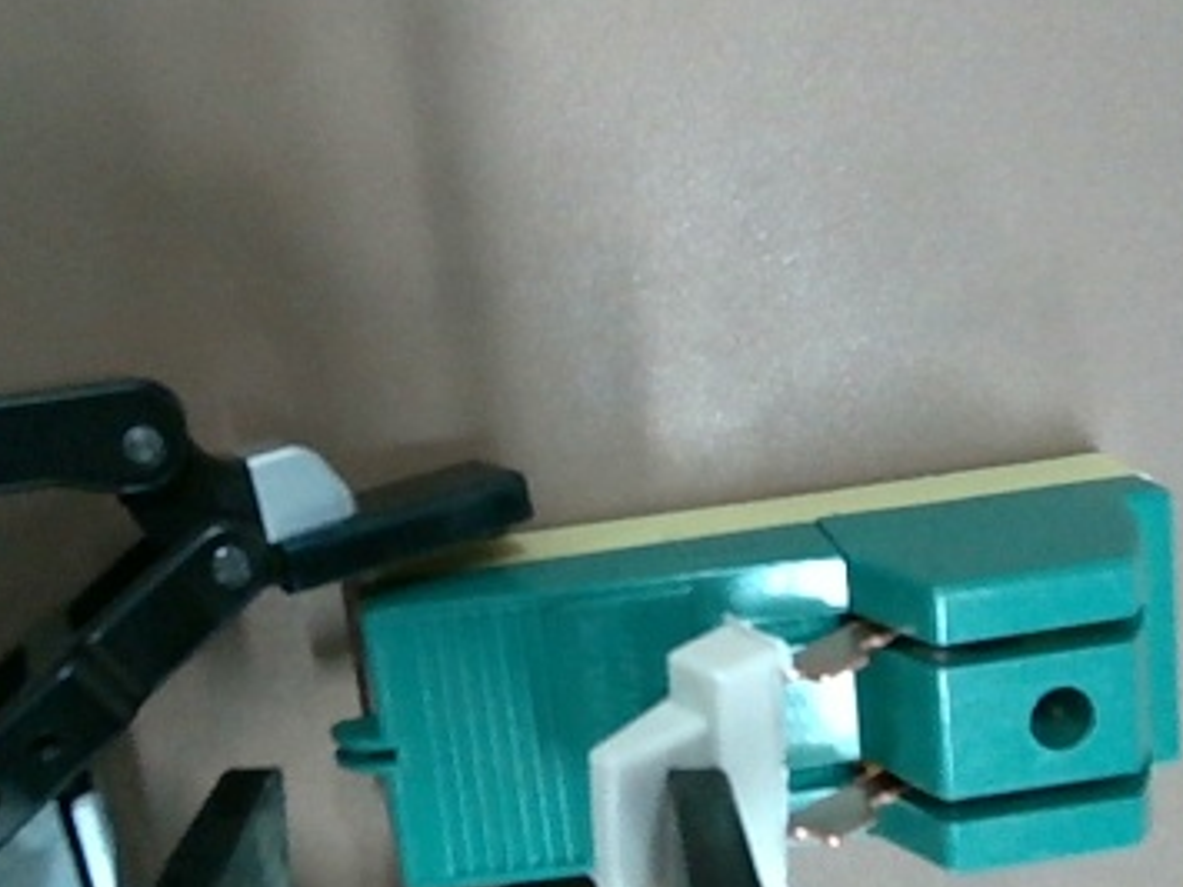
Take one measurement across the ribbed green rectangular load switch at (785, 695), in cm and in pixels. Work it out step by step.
Real span ≈ 12.5 cm
Opposite edges: (340, 757), (1175, 642)
Span in pixels = sqrt((1175 - 340)^2 + (757 - 642)^2) = 843 px
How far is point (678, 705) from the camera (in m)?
0.17
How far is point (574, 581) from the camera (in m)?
0.18
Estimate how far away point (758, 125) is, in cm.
20.3
